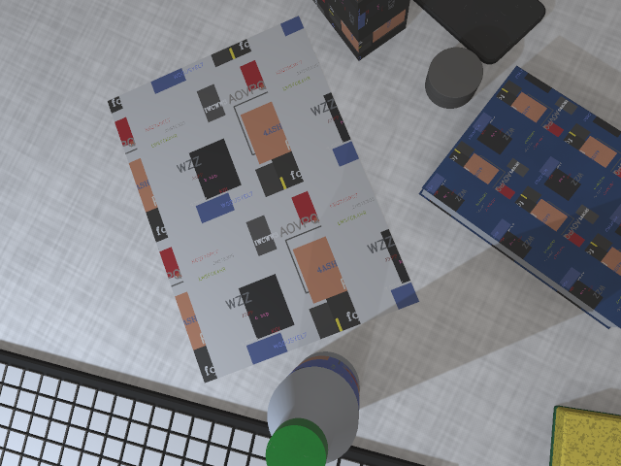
(1) For this image, is the cylinder seen at (453, 78) less than 22 centimeters away from the camera? Yes or no?
Solution: no
(2) Distance of the bottle seen at (313, 413) from the lens? Use a full sentence.
Solution: Seen from the camera, the bottle seen at (313, 413) lies at a depth of 31.2 centimeters.
(3) From where this photo was taken, how far away is the surface at (198, 153)? Use a full sentence.
Solution: The surface at (198, 153) sits 53.9 centimeters from the camera.
(4) Compute the norm of the vector from the cylinder seen at (453, 78) to the surface at (562, 281). Use a full sentence.
Solution: The Euclidean distance from the cylinder seen at (453, 78) to the surface at (562, 281) measures 19.3 centimeters.
